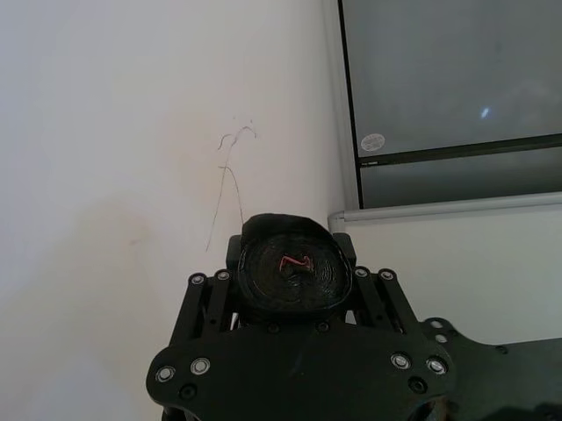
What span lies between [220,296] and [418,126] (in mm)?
1255

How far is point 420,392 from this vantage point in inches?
3.90

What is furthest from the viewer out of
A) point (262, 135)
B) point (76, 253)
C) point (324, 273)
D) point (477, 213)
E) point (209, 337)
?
point (477, 213)

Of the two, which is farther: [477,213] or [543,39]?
[543,39]

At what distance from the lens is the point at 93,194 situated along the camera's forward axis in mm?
196

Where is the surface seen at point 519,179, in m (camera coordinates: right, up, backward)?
(0.867, 0.118, -1.240)

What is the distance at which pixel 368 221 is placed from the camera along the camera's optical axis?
0.905m

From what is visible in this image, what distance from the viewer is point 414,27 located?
44.48 inches

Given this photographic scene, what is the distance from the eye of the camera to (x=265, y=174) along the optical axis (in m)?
0.473

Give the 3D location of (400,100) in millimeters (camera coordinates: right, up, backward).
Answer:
(425, 394, -1212)

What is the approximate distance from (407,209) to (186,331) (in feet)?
2.794

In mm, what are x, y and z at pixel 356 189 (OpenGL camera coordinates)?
(288, 84, -1314)

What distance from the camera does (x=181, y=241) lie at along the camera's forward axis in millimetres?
277

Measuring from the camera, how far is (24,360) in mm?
157

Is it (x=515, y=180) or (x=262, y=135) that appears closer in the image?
(x=262, y=135)

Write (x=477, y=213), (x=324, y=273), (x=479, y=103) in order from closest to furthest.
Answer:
(x=324, y=273) < (x=477, y=213) < (x=479, y=103)

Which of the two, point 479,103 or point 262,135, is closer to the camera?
point 262,135

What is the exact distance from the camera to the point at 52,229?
17.1 cm

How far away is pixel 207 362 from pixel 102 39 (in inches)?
7.67

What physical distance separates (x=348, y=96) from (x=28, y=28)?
46.50 inches

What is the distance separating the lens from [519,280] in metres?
0.880

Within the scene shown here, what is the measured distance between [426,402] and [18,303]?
170 millimetres

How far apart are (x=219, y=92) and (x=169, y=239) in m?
0.167
